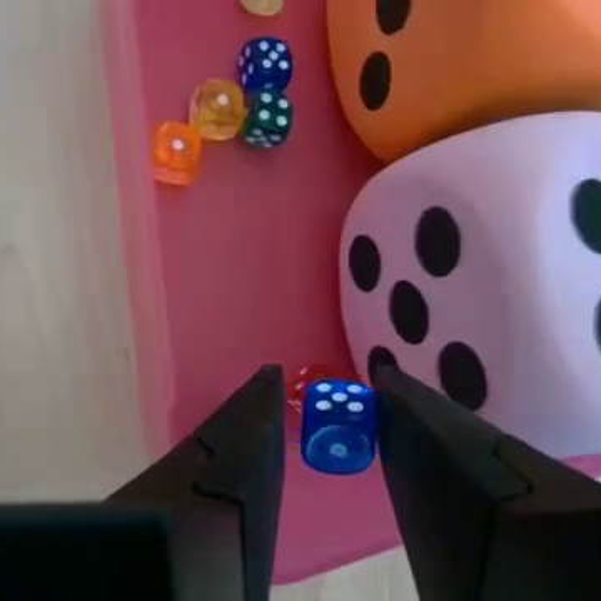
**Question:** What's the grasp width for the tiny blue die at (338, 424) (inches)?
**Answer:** 0.5 inches.

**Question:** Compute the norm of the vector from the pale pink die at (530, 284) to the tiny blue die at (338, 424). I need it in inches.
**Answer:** 2.1 inches.

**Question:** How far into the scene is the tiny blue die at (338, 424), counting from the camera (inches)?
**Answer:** 3.9 inches.

